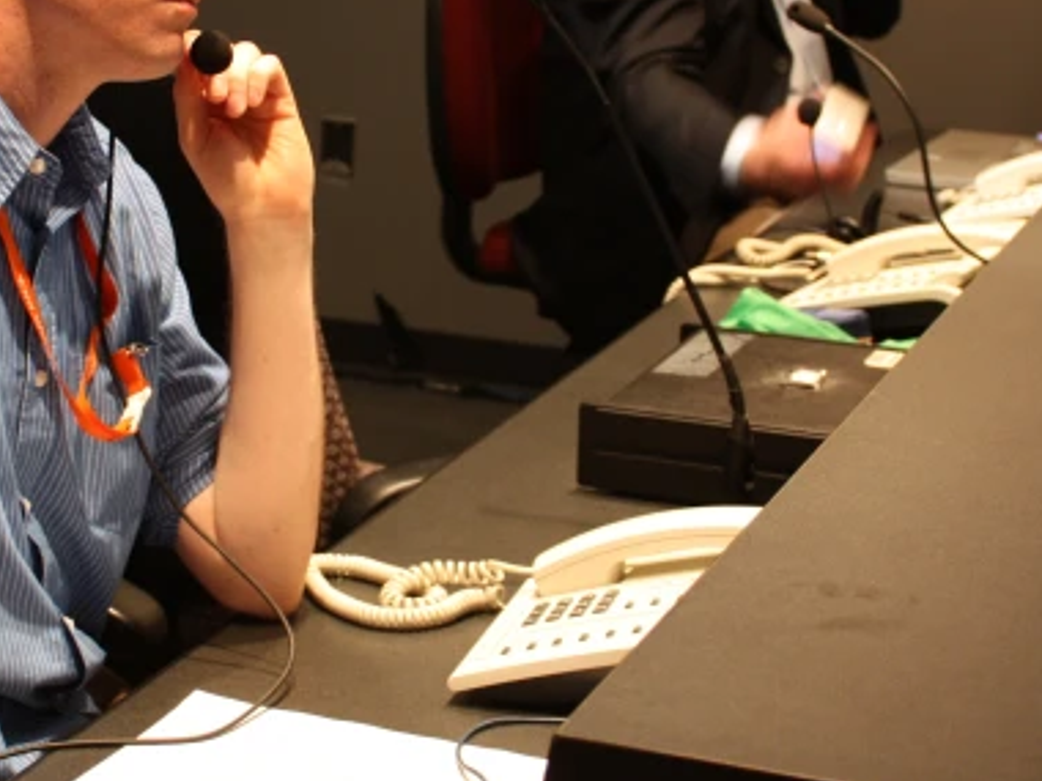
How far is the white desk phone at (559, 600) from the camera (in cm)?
151.5
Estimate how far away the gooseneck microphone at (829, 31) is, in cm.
216.0
